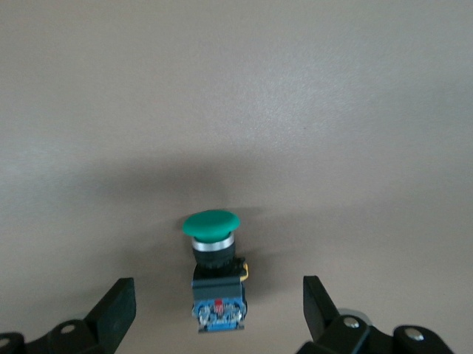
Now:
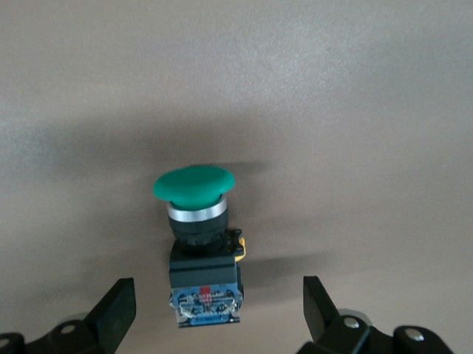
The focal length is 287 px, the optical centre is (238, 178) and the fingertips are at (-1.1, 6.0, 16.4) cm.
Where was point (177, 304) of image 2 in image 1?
[198, 313]
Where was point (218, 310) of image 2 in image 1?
[228, 319]
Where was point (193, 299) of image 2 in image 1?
[209, 310]
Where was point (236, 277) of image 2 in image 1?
[241, 293]
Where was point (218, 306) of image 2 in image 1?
[228, 315]
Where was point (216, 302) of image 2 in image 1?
[226, 312]
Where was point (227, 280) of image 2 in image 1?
[234, 295]
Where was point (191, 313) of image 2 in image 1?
[207, 321]
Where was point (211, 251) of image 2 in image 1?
[223, 273]
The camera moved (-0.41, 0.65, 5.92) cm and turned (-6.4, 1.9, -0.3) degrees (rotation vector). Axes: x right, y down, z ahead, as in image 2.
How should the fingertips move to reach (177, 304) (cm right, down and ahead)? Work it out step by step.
Match in image 1: (198, 313)
Lens distortion: small
Corrected for the turn = (198, 313) rotated by (6.4, -1.9, 0.3) degrees = (190, 276)
Parallax in y = 276 - 304 = -28 px
Pixels from centre = 276 - 178 = 98 px
Depth = (focal length * move down - pixels from centre * move ahead) / parallax = (287 * 0.65 - 98 * 5.92) / (-28) = (186.55 - 580.16) / (-28) = -393.61 / (-28) = 14.1 cm
Right of the camera = (x - centre x) * depth / focal length = (177 - 238) * 14.1 / 287 = -3.0 cm
Down from the camera = (y - centre y) * depth / focal length = (304 - 178) * 14.1 / 287 = 6.2 cm
From the fingertips = (right, down, depth) - fingertips = (-3.0, 6.2, 14.1) - (-1.1, 6.0, 16.4) = (-1.9, 0.2, -2.3) cm
Between the fingers? yes
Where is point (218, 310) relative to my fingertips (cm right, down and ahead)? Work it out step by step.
Match in image 1: (228, 319)
Lens distortion: small
Corrected for the turn = (228, 319) rotated by (6.4, -1.9, 0.3) degrees = (219, 281)
Parallax in y = 281 - 310 = -29 px
Pixels from centre = 281 - 178 = 103 px
Depth = (focal length * move down - pixels from centre * move ahead) / parallax = (287 * 0.65 - 103 * 5.92) / (-29) = (186.55 - 609.76) / (-29) = -423.21 / (-29) = 14.6 cm
Right of the camera = (x - centre x) * depth / focal length = (218 - 238) * 14.6 / 287 = -1.0 cm
Down from the camera = (y - centre y) * depth / focal length = (310 - 178) * 14.6 / 287 = 6.7 cm
From the fingertips = (right, down, depth) - fingertips = (-1.0, 6.7, 14.6) - (-1.1, 6.0, 16.4) = (0.1, 0.7, -1.8) cm
Between the fingers? yes
